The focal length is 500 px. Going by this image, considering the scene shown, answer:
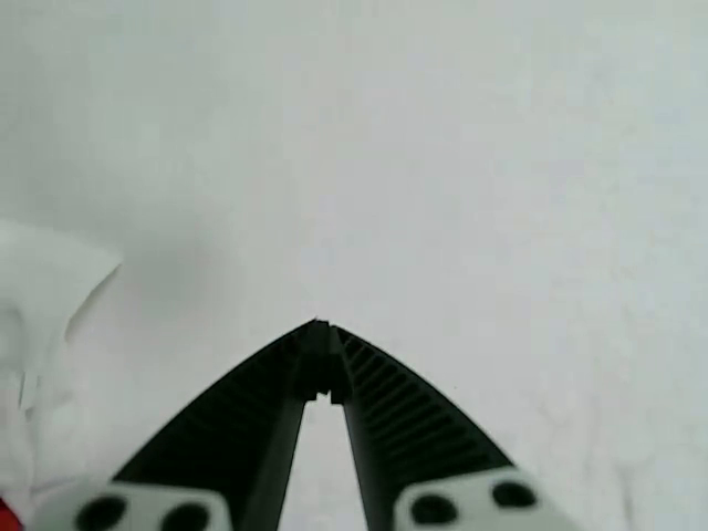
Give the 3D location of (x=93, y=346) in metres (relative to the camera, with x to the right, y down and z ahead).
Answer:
(-0.105, 0.033, 0.202)

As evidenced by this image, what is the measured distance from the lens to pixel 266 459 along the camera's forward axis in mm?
86

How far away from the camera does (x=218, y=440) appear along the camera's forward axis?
0.291 ft

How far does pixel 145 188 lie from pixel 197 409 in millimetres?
134

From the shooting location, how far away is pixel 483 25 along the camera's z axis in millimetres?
201

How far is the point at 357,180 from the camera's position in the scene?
202 millimetres

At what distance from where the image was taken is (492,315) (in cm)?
20.1

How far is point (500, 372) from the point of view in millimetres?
201

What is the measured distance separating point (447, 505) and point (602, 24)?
0.201 meters

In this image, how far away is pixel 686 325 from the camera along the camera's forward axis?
0.200 m

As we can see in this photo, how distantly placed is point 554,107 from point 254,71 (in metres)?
0.121

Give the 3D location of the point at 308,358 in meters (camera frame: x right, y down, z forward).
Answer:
(-0.011, 0.022, 0.116)

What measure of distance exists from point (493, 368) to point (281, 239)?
100 mm

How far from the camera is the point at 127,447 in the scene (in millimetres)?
203

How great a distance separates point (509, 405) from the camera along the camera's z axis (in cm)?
20.1

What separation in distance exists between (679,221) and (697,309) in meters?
0.036

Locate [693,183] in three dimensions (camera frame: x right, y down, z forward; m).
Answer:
(0.135, -0.033, 0.200)

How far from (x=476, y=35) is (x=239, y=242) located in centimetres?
12.6
